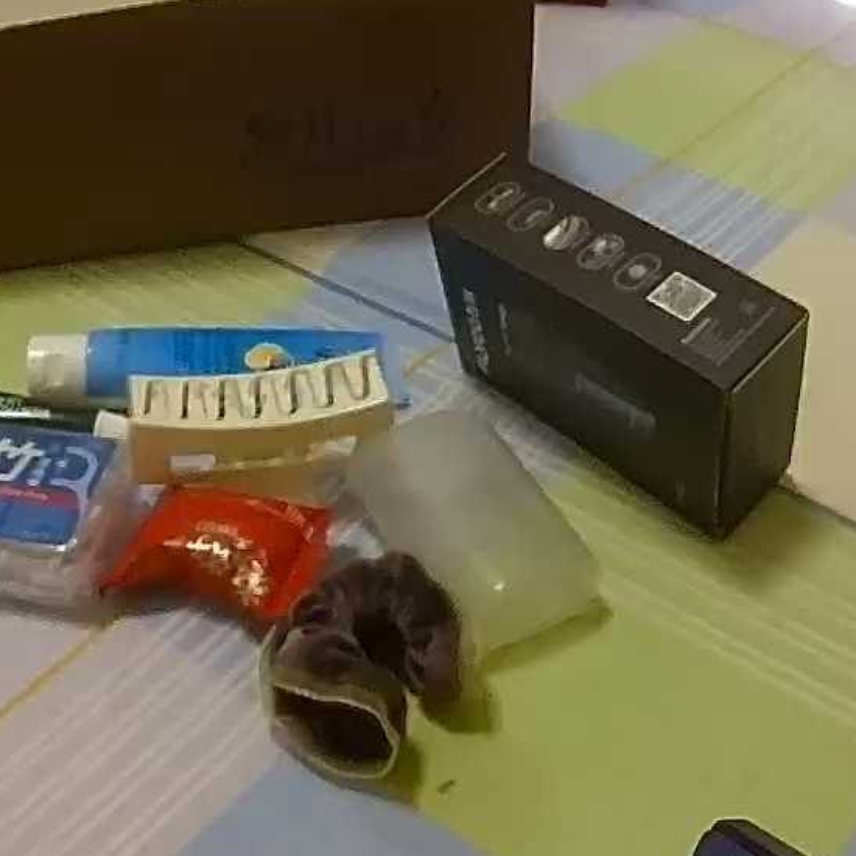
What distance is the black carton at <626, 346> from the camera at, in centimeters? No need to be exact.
The camera is 34 centimeters from the black carton at <626, 346>.
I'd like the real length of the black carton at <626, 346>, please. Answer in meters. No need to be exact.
It's about 0.14 meters long.
